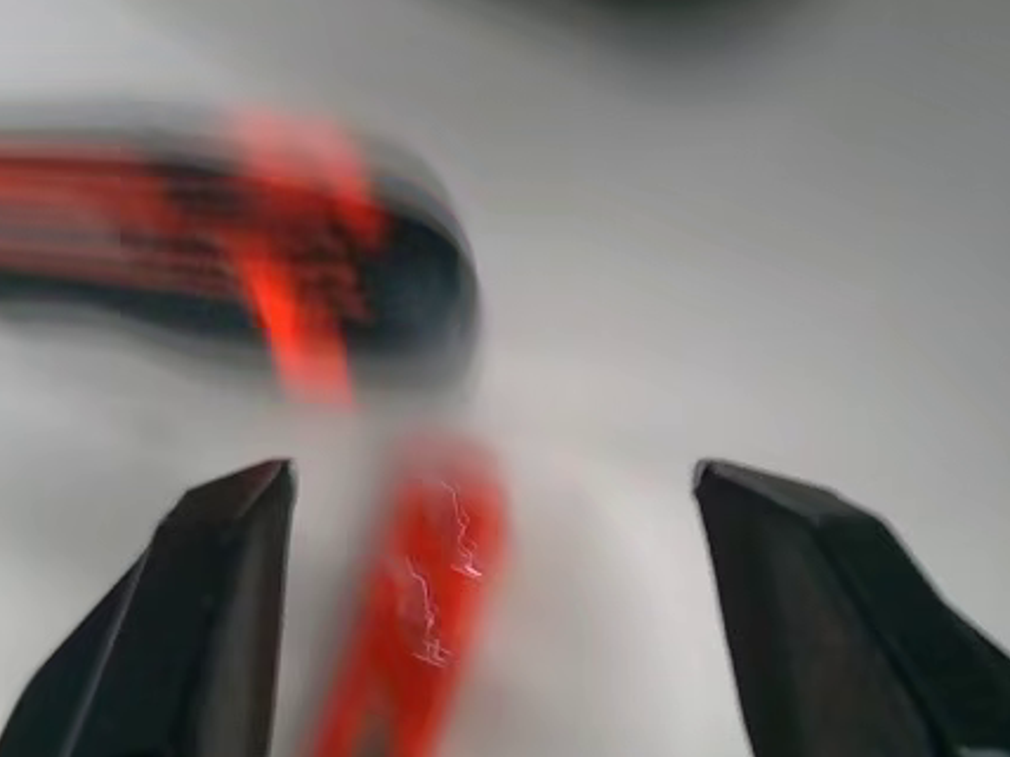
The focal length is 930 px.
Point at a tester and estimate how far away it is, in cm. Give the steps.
Pixel: (425, 619)
Edges: (328, 695), (440, 732)
Apparent size = √((440 - 328)² + (732 - 695)²) = 118 px
True size ≈ 1.7 cm
Distance = focal length × true size / apparent size = 930 × 1.7 / 118 = 13.4 cm
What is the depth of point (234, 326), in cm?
14.2
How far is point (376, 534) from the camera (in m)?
0.140
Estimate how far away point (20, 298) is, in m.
0.149
